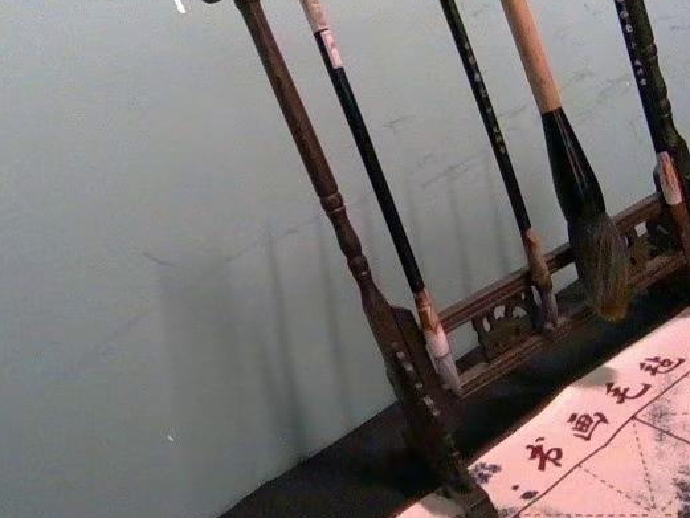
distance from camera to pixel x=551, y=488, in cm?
23.4 centimetres
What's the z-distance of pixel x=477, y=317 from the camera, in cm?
27.3 centimetres
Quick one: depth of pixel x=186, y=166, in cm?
30.4 centimetres
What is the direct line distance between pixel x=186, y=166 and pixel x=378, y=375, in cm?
18.8 centimetres
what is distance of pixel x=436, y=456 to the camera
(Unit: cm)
24.5 centimetres
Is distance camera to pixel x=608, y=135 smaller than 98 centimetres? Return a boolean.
true
